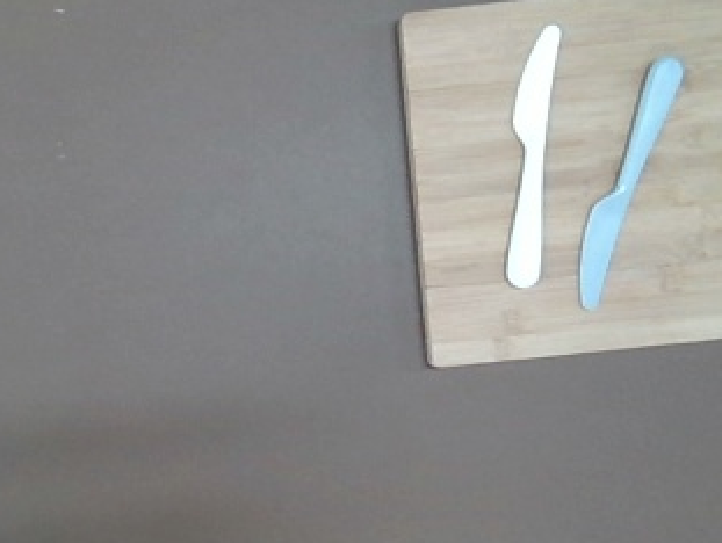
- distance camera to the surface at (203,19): 62.3 cm.
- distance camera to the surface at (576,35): 64.0 cm.
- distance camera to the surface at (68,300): 60.9 cm.
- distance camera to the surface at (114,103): 61.5 cm.
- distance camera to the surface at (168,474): 61.5 cm.
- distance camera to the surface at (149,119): 61.8 cm.
